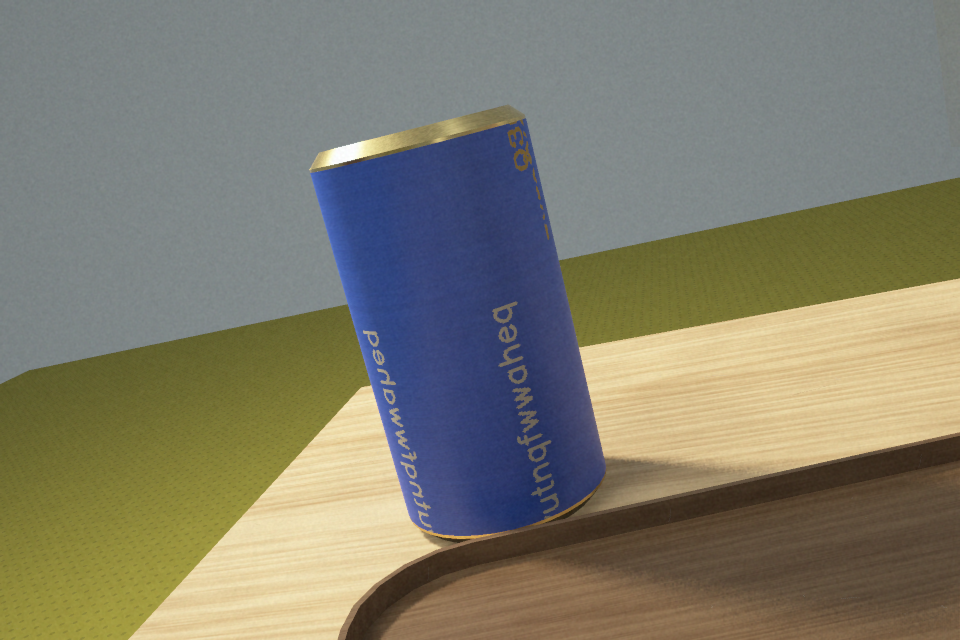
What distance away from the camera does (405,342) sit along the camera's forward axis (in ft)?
0.814

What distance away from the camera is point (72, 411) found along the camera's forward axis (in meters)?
4.155

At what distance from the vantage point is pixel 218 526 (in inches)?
91.91

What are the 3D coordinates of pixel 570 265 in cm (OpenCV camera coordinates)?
(47.1, -28.4, 460.9)

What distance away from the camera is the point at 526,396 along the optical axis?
251 mm

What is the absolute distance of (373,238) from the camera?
242 millimetres

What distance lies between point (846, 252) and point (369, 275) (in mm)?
3558

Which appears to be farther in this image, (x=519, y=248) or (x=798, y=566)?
(x=519, y=248)

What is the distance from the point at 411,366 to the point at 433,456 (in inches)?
1.10

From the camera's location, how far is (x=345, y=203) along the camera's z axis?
0.799 ft

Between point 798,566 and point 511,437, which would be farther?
point 511,437

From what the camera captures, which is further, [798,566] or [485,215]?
[485,215]

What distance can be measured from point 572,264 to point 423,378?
4411mm

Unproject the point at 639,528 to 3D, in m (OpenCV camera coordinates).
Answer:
(0.044, 0.057, 0.243)

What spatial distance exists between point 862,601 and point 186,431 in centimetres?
336.6

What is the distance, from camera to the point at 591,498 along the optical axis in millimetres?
275

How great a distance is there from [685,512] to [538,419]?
48 millimetres

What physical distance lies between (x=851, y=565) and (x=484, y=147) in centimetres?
13.7

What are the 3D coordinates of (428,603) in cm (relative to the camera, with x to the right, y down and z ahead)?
(-1.4, 7.5, 23.3)

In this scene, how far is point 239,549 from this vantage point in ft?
0.996

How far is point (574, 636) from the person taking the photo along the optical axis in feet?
0.666
